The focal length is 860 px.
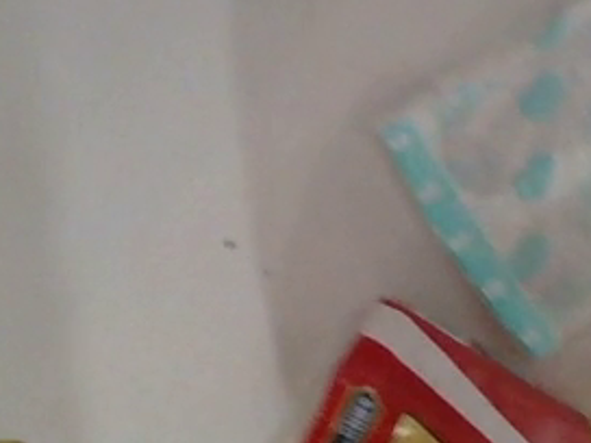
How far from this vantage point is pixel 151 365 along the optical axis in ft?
0.703

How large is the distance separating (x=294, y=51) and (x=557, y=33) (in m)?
0.065

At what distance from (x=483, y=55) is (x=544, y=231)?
0.046m

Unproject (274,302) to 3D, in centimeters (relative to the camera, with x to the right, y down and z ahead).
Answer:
(-0.4, 2.0, 21.0)

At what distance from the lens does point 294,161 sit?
21.2 cm

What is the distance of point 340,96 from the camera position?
0.212 m

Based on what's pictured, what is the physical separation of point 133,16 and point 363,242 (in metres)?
0.082

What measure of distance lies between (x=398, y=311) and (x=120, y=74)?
4.09 inches

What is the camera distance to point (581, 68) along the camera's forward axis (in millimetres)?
198

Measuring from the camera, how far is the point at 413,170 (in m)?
0.205

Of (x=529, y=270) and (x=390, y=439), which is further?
(x=529, y=270)

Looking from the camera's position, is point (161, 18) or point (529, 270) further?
point (161, 18)

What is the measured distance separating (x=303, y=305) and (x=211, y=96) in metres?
0.057

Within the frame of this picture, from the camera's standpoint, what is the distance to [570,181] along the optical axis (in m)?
0.197

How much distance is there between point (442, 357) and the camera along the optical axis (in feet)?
0.503

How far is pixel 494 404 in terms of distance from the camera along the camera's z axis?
15.1cm

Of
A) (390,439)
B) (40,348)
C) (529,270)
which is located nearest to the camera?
(390,439)

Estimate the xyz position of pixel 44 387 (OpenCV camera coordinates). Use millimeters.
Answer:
(-60, 40, 218)

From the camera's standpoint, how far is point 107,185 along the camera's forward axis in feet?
0.719

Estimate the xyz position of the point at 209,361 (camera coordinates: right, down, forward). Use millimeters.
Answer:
(-20, 34, 212)

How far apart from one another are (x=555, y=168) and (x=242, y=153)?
0.077 m

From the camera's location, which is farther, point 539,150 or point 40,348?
point 40,348

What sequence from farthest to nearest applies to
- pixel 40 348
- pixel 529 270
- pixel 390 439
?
1. pixel 40 348
2. pixel 529 270
3. pixel 390 439
